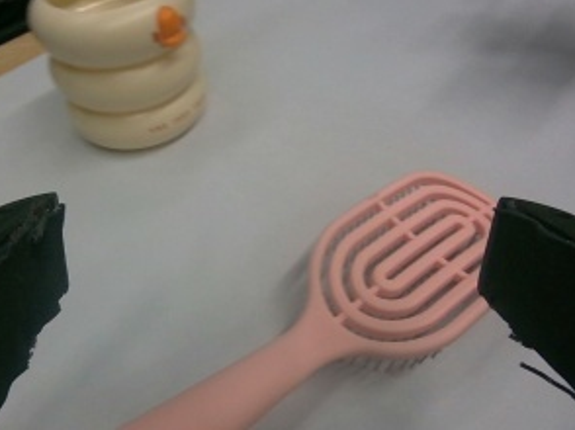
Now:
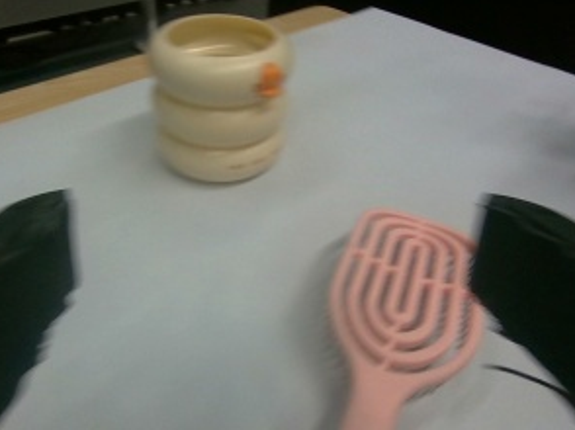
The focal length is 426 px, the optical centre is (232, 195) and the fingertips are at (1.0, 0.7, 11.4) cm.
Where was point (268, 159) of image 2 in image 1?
[192, 113]
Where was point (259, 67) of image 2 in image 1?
[154, 13]
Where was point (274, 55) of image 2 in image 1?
out of view
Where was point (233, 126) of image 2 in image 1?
[144, 84]
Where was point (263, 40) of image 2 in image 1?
out of view
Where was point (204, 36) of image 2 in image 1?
out of view
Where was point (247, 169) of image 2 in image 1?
[171, 128]
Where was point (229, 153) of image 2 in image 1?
[148, 114]
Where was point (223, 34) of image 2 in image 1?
out of view
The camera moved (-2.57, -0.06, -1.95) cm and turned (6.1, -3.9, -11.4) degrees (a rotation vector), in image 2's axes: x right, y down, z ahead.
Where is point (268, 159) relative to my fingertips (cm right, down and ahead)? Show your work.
Same point in image 1: (192, 113)
Lens distortion: small
With the camera's turn undone = (192, 113) rotated by (-6.1, 3.9, 11.4) degrees = (234, 156)
Disparity in x = 234 - 268 = -34 px
Pixels from centre = 234 - 232 = 2 px
Depth = (focal length × move right - pixels from centre × move ahead) / disparity = (426 × (-2.57) - 2 × (-1.95)) / (-34) = (-1094.82 - (-3.9)) / (-34) = -1090.92 / (-34) = 32.1 cm
Right of the camera = (x - centre x) × depth / focal length = (268 - 232) × 32.1 / 426 = 2.7 cm
Down from the camera = (y - centre y) × depth / focal length = (159 - 195) × 32.1 / 426 = -2.7 cm
From the fingertips = (right, down, depth) - fingertips = (2.7, -2.7, 32.1) - (1.0, 0.7, 11.4) = (1.7, -3.4, 20.7) cm
Between the fingers? no
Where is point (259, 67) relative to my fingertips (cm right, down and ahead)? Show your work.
Same point in image 1: (154, 13)
Lens distortion: small
With the camera's turn undone = (154, 13) rotated by (-6.1, 3.9, 11.4) degrees = (217, 57)
Disparity in x = 217 - 259 = -42 px
Pixels from centre = 217 - 232 = -15 px
Depth = (focal length × move right - pixels from centre × move ahead) / disparity = (426 × (-2.57) - (-15) × (-1.95)) / (-42) = (-1094.82 - 29.25) / (-42) = -1124.07 / (-42) = 26.8 cm
Right of the camera = (x - centre x) × depth / focal length = (259 - 232) × 26.8 / 426 = 1.7 cm
Down from the camera = (y - centre y) × depth / focal length = (67 - 195) × 26.8 / 426 = -8.1 cm
From the fingertips = (right, down, depth) - fingertips = (1.7, -8.1, 26.8) - (1.0, 0.7, 11.4) = (0.7, -8.8, 15.4) cm
Between the fingers? no
